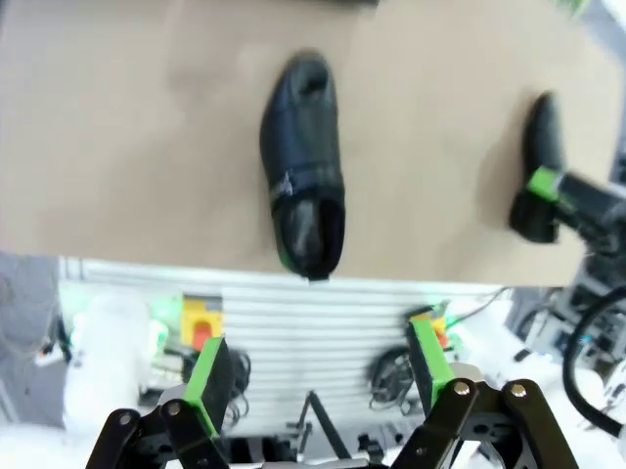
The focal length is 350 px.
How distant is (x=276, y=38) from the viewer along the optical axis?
0.38 meters

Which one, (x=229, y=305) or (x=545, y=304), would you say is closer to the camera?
(x=229, y=305)

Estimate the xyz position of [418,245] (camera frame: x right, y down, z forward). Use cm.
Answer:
(16.3, 0.9, 54.7)

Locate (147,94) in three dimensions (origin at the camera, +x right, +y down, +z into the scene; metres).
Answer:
(-0.197, -0.171, 0.360)

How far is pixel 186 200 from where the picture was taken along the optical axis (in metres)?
0.42

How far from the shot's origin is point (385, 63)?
0.42 m

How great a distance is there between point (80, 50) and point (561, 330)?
9.489ft

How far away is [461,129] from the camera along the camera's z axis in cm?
49.2

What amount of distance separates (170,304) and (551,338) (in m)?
2.65

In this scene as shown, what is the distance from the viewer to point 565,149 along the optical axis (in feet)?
1.88

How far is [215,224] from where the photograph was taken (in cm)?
44.5

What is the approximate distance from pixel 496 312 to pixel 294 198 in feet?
2.42

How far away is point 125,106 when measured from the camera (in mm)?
358

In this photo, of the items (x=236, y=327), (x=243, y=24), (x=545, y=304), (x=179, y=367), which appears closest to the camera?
(x=243, y=24)

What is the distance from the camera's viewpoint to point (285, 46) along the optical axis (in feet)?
1.26

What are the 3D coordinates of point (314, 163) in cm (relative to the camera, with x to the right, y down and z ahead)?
(-0.1, -8.2, 37.6)

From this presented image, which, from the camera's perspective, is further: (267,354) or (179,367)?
(267,354)

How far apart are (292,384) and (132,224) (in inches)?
21.16

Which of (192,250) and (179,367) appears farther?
(179,367)

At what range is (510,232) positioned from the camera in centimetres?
59.9

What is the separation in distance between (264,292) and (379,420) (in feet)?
1.86

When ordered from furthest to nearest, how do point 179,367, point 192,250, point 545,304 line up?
point 545,304 > point 179,367 > point 192,250

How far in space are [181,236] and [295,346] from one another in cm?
39.4
